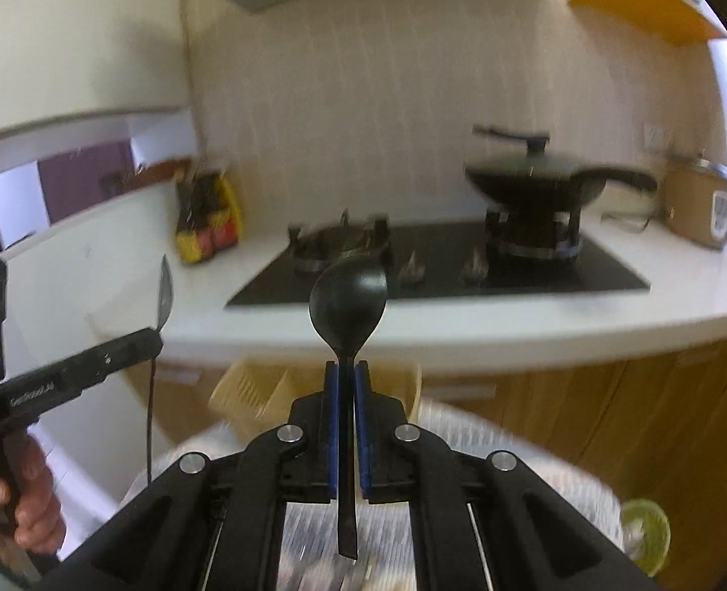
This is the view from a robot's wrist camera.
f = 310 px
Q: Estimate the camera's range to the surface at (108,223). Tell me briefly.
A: 53.7 cm, roughly.
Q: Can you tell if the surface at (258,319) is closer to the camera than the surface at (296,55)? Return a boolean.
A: true
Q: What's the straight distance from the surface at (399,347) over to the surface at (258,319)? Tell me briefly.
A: Just about 21.7 cm.
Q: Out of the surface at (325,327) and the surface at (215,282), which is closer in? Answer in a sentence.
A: That would be the surface at (325,327).
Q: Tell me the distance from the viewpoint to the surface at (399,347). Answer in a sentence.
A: Its depth is about 36.1 cm.
